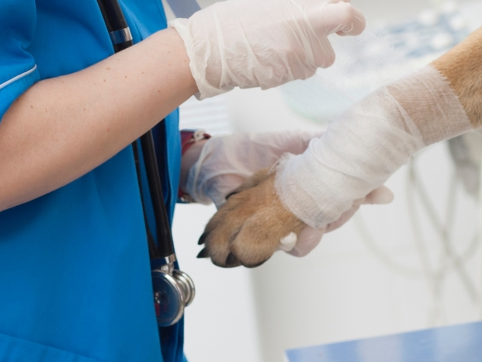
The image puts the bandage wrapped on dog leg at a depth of 863 mm.
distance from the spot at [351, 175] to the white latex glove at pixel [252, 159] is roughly 180 mm
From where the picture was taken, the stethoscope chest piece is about 847 mm away.
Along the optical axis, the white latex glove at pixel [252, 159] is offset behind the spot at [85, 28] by 231 mm.
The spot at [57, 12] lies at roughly 781 mm from the camera.
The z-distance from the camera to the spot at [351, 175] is 870 mm.
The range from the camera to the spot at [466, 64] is 901 mm.
